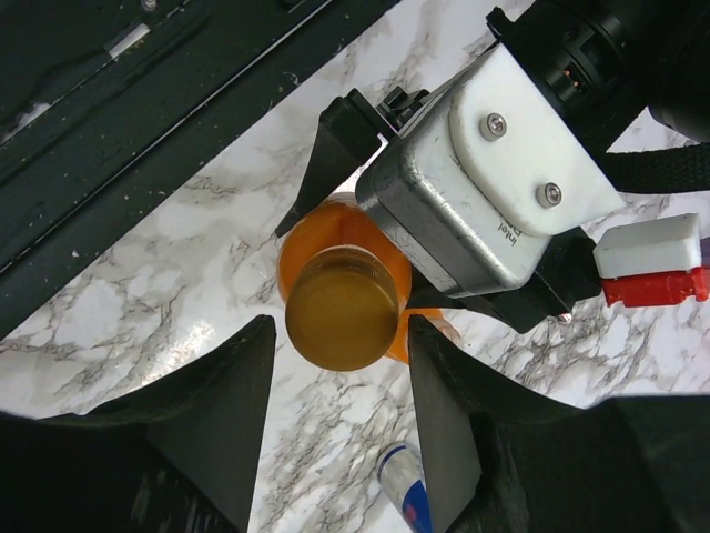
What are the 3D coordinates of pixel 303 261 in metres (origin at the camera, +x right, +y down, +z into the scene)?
(-0.023, -0.003, 0.180)

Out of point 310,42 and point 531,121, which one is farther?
point 310,42

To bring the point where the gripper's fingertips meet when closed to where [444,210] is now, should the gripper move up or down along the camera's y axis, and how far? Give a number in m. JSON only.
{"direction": "up", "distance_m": 0.032}

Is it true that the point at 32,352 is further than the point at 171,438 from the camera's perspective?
Yes

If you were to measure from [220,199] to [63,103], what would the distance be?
0.130 m

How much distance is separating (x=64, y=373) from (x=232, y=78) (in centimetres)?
27.2

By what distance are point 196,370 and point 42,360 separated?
0.316 m

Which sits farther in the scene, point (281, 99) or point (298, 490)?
point (298, 490)

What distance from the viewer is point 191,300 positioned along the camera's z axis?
14.32 inches

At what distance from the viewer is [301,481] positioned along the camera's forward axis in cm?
41.2

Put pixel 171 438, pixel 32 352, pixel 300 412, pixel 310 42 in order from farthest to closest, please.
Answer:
pixel 300 412
pixel 310 42
pixel 32 352
pixel 171 438

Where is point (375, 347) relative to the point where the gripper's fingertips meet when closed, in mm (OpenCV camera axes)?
(12, 7, 2)

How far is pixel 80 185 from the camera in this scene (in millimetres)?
331

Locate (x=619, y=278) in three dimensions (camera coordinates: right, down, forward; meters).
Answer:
(0.056, 0.002, 0.093)

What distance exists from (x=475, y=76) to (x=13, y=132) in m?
0.353

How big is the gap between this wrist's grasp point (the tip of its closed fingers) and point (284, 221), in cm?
10.1

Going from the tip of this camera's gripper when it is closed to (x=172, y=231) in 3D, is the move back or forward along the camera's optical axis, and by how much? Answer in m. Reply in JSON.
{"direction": "forward", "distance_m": 0.205}

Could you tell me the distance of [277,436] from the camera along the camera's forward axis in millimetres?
400

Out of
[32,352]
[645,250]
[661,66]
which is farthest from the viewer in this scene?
[32,352]

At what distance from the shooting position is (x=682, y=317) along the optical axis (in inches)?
22.52

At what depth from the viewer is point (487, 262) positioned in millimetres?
94

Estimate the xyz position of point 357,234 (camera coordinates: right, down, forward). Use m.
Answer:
(0.000, -0.014, 0.180)

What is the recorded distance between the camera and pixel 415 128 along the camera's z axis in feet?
0.305

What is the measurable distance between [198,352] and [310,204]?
0.221 meters

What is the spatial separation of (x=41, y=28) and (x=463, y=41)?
0.354m

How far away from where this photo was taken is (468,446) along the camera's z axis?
2.68 inches

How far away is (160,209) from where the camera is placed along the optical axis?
350 millimetres
